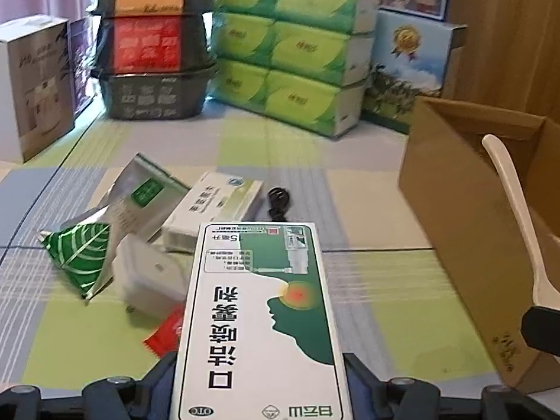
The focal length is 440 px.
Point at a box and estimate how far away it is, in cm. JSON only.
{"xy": [259, 388], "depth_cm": 13.0}
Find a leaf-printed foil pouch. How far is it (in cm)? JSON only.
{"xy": [145, 193], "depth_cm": 44.4}
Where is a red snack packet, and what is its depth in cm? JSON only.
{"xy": [168, 330], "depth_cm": 32.5}
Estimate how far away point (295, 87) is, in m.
0.659
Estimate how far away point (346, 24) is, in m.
0.560
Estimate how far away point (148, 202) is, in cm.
44.0
